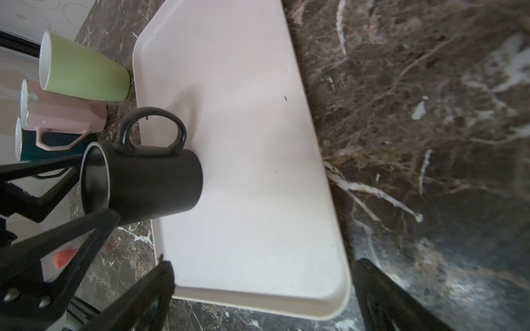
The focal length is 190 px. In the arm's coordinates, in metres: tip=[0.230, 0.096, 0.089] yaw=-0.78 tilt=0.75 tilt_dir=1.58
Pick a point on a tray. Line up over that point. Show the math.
Tray: pixel (243, 144)
Spot straight below the gripper: (313, 229)
Offset right in the image ≈ -0.076 m
Offset up in the image ≈ 0.075 m
Image right, in the arm's axes = (cos(yaw), sin(yaw)) = (cos(-0.78), sin(-0.78)) = (0.711, -0.703)
Image up, in the arm's axes = (-sin(yaw), cos(yaw)) = (0.703, 0.711)
Move = offset right × image right + offset up × image up = -0.076 × (0.711, -0.703) + 0.075 × (0.703, 0.711) = (-0.001, 0.107) m
New position = tip + move = (0.230, 0.096) + (-0.001, 0.107) = (0.229, 0.203) m
Distance to move = √((-0.001)² + 0.107²) = 0.107 m
Lined up before moving (within 0.02 m)? 0.107 ≥ 0.02, so no
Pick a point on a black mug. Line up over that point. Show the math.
Black mug: pixel (149, 184)
Spot straight below the gripper: (313, 229)
Offset right in the image ≈ -0.146 m
Offset up in the image ≈ 0.035 m
Image right, in the arm's axes = (cos(yaw), sin(yaw)) = (cos(-0.78), sin(-0.78)) = (0.711, -0.703)
Image up, in the arm's axes = (-sin(yaw), cos(yaw)) = (0.703, 0.711)
Move = offset right × image right + offset up × image up = -0.146 × (0.711, -0.703) + 0.035 × (0.703, 0.711) = (-0.079, 0.128) m
New position = tip + move = (0.230, 0.096) + (-0.079, 0.128) = (0.151, 0.224) m
Distance to move = √((-0.079)² + 0.128²) = 0.150 m
Lined up before moving (within 0.02 m)? 0.150 ≥ 0.02, so no
